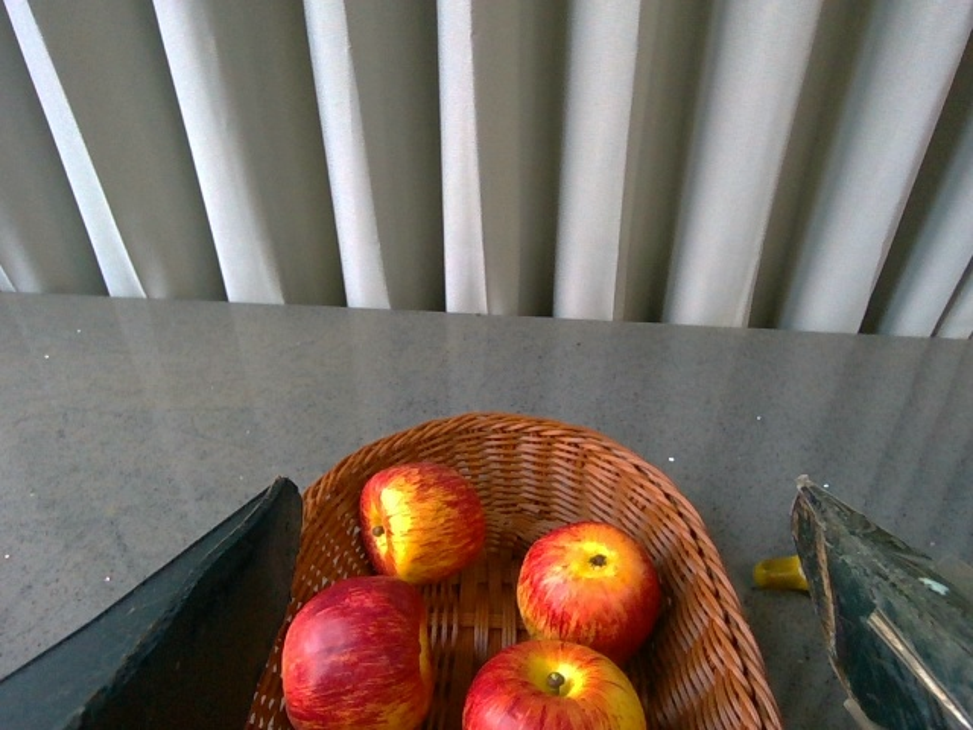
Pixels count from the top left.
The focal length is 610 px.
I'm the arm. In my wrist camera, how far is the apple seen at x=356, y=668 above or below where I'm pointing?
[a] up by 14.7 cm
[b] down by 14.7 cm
b
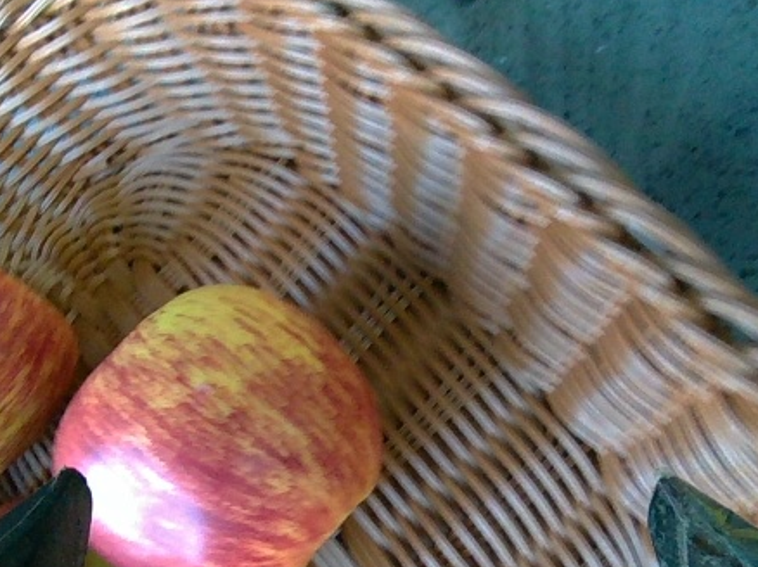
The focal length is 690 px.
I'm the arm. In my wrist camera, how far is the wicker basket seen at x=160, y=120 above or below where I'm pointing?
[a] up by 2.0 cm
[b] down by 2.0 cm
a
